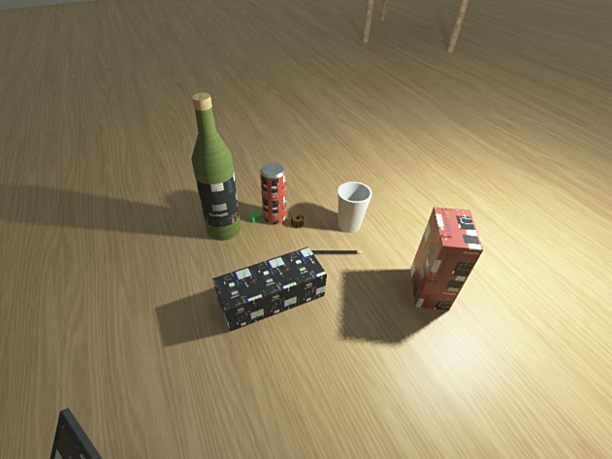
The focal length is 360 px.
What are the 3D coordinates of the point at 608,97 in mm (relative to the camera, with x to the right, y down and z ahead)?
(1048, -457, 1355)

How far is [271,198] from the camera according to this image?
765 millimetres

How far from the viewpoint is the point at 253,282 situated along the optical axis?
24.18 inches

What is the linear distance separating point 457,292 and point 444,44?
1521 mm

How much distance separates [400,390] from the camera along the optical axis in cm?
55.9

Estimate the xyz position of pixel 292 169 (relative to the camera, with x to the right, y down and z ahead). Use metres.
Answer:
(-0.039, -0.162, 0.983)

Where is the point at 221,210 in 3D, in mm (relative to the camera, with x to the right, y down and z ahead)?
(-171, -39, 721)

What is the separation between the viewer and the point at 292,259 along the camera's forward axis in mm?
657

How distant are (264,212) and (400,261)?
308 mm

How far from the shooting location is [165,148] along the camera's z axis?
1040 millimetres

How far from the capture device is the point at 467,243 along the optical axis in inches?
22.38

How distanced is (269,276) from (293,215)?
0.726ft

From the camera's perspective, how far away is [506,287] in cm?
71.6

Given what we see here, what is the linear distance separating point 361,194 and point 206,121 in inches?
14.11

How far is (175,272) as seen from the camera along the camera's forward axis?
0.708m

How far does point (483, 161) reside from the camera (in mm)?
1036

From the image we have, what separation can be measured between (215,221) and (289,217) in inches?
7.05

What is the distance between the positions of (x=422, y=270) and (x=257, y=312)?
30.1 cm
